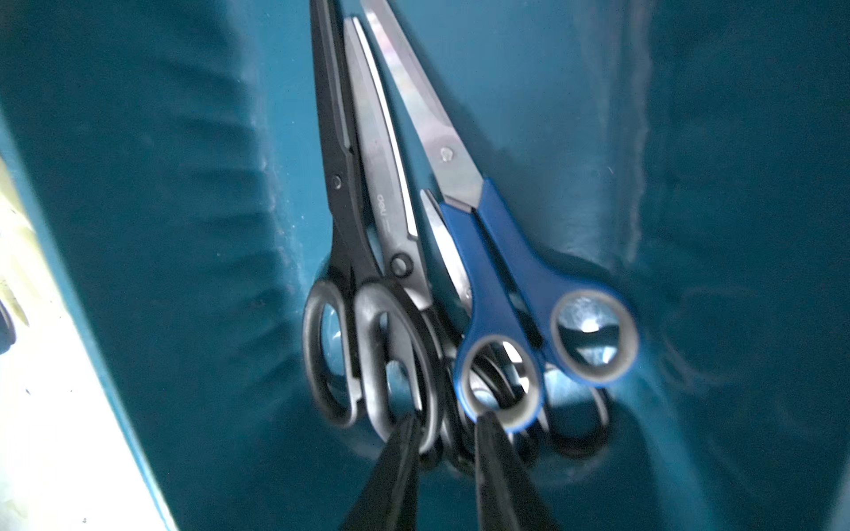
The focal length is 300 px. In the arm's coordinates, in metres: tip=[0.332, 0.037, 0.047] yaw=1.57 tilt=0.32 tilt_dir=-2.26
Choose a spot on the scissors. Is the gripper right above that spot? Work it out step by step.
Scissors: pixel (479, 222)
Where the gripper would land: (444, 392)
Offset right in the picture ≈ 0.009 m
Offset up in the picture ≈ 0.059 m
Picture right, in the arm's axes = (cos(yaw), sin(yaw)) = (cos(1.57), sin(1.57)) = (0.001, 1.000)
Picture up, in the arm's axes = (-sin(yaw), cos(yaw)) = (-1.000, 0.001)
Move = offset right * picture right + offset up * picture up = 0.009 * (0.001, 1.000) + 0.059 * (-1.000, 0.001) = (-0.059, 0.009) m
Target = tip + move = (0.332, 0.037) + (-0.059, 0.009) = (0.273, 0.046) m
Distance to move = sqrt((-0.059)^2 + 0.009^2) = 0.060 m
Lined up (within 0.02 m)? 0.060 >= 0.02, so no
